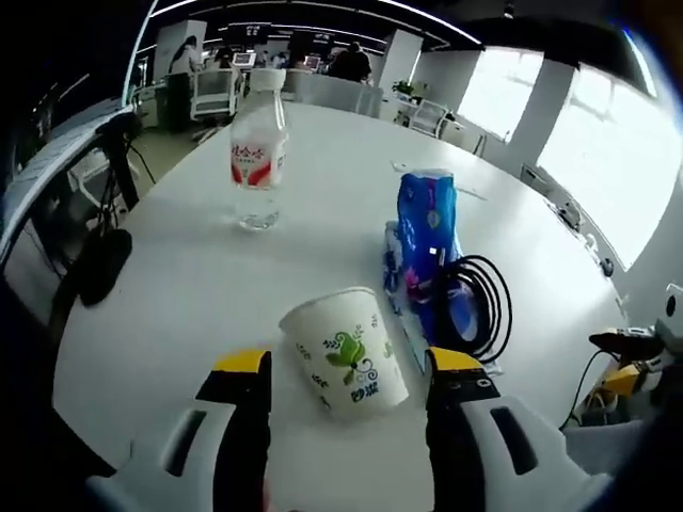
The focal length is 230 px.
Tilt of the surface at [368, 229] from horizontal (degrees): 0
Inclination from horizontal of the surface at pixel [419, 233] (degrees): 41
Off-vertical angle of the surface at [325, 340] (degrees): 59
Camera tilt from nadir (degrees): 45
